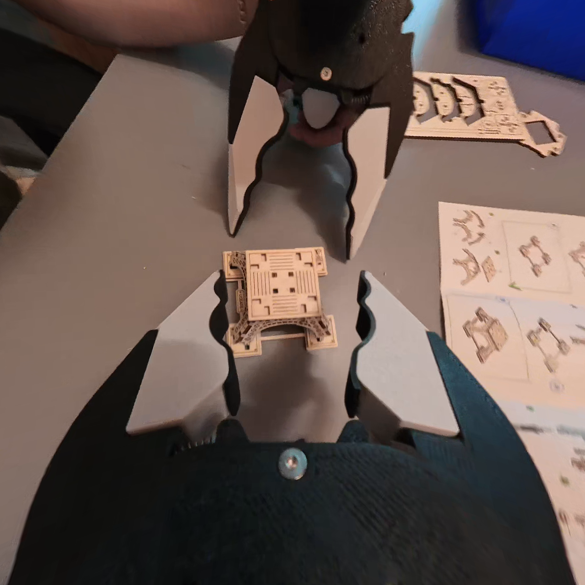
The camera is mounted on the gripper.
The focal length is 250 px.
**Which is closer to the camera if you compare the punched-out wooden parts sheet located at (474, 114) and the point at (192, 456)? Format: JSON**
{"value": "point at (192, 456)"}

